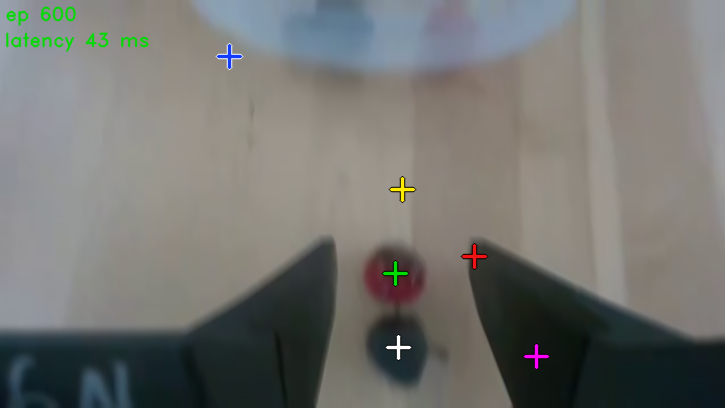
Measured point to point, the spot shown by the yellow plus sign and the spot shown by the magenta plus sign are 101 mm apart.
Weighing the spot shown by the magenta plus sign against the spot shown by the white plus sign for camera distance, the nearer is the spot shown by the magenta plus sign.
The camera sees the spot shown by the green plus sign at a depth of 141 mm.
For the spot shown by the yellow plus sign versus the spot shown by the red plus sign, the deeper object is the spot shown by the yellow plus sign.
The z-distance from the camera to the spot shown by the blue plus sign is 174 mm.
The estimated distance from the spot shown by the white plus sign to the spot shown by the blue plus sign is 151 mm.
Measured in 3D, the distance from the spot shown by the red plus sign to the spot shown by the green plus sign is 46 mm.
